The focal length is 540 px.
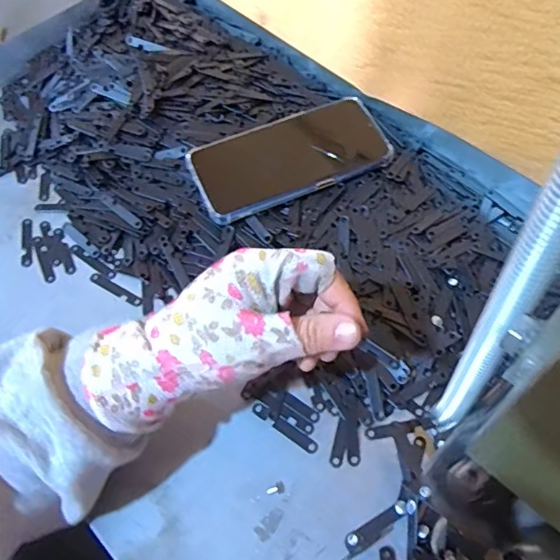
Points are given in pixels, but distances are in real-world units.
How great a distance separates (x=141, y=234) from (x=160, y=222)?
0.72 inches

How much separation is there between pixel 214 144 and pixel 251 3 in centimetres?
162.4

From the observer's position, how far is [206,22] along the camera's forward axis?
562 mm

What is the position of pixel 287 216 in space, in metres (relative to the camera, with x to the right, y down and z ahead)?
(0.006, -0.052, 0.445)

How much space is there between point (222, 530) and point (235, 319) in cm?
14.9

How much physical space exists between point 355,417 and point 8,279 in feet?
0.991

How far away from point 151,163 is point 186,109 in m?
0.066

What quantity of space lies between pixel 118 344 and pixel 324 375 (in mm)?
156

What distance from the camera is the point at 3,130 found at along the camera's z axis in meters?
0.532

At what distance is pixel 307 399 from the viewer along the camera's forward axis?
376 millimetres

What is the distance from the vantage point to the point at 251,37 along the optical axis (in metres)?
0.554

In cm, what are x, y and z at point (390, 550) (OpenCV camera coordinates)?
(6.7, 16.5, 32.3)

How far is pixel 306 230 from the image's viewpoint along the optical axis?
0.444 metres

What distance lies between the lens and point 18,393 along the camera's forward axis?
0.958 feet

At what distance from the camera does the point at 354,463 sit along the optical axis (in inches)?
13.88

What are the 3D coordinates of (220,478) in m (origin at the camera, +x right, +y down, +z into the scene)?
(-0.039, 0.130, 0.350)

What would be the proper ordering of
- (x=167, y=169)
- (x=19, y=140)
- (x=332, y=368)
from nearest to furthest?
1. (x=332, y=368)
2. (x=167, y=169)
3. (x=19, y=140)

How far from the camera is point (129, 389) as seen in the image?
28.4cm

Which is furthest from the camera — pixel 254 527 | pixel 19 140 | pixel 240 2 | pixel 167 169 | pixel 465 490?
pixel 240 2

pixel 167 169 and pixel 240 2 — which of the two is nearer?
pixel 167 169

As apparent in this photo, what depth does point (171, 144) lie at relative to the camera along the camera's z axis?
1.566 ft

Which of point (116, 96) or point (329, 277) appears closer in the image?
point (329, 277)

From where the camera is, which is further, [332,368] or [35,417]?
[332,368]
